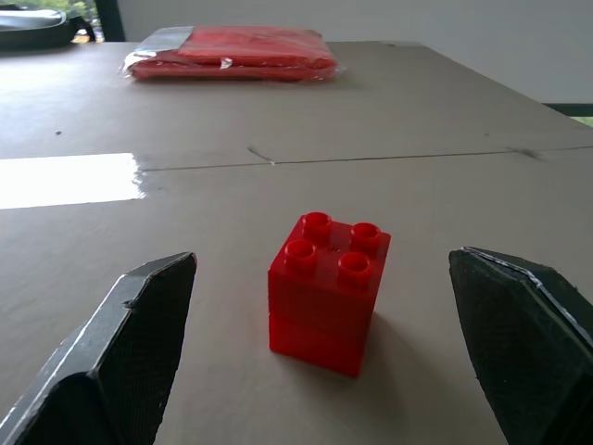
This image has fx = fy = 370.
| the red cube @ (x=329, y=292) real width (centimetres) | 3.1 |
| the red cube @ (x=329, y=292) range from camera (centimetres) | 10.3 |
